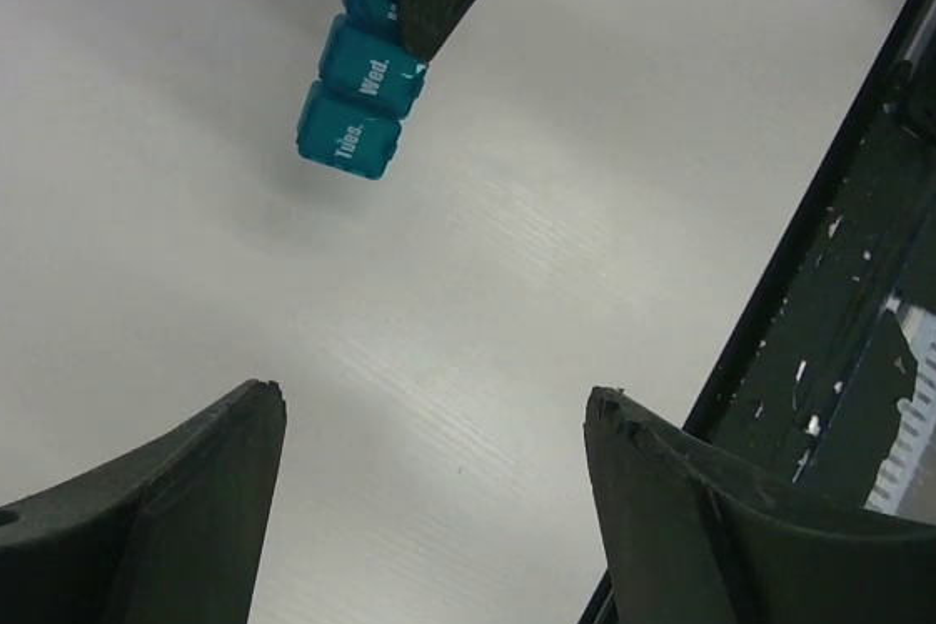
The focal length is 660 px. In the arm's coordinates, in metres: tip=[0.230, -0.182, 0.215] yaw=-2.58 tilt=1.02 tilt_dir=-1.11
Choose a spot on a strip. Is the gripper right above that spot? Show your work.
Strip: pixel (354, 94)
Where the gripper would land: (376, 401)
Gap right in the image ≈ -0.016 m
Gap up in the image ≈ 0.121 m
Image right, in the arm's axes = (cos(yaw), sin(yaw)) = (cos(-2.58), sin(-2.58)) = (-0.846, -0.533)
Image up, in the arm's axes = (-sin(yaw), cos(yaw)) = (0.533, -0.846)
Move = gap right × image right + gap up × image up = -0.016 × (-0.846, -0.533) + 0.121 × (0.533, -0.846) = (0.078, -0.094) m
Goal = tip + move = (0.230, -0.182) + (0.078, -0.094) = (0.308, -0.276) m
Distance to move = √(0.078² + (-0.094)²) = 0.122 m
Lined up (within 0.02 m)? 0.122 ≥ 0.02, so no
